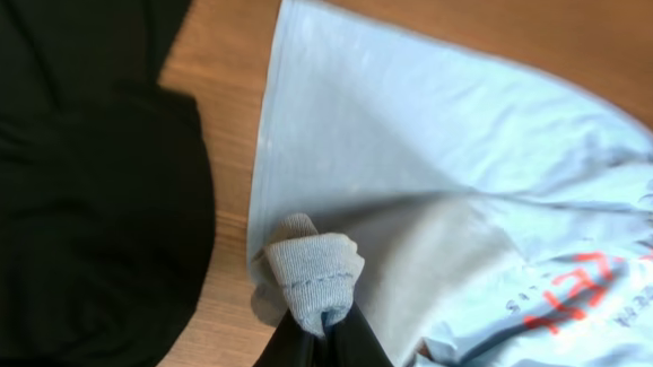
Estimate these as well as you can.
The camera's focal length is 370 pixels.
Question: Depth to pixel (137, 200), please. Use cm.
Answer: Around 29.6 centimeters

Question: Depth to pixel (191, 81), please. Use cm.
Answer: Around 30.9 centimeters

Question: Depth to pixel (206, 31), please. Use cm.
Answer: Around 30.9 centimeters

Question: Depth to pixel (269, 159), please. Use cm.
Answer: Around 32.4 centimeters

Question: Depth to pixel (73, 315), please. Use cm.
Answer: Around 29.1 centimeters

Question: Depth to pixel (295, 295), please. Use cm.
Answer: Around 7.7 centimeters

